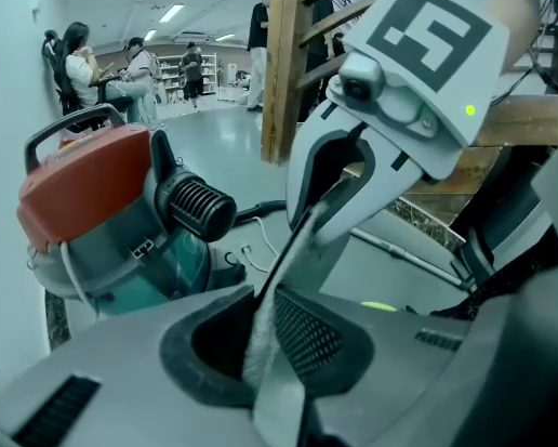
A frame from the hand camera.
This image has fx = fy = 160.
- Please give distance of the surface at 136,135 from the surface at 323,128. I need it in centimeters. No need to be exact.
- 18 cm
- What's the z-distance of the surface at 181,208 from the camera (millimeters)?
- Maybe 132 mm.
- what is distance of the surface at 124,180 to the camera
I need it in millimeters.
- Maybe 115 mm.
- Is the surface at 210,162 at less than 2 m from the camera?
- yes
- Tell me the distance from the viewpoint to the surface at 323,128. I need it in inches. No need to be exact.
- 5 in from the camera.
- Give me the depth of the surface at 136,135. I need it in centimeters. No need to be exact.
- Depth: 11 cm.
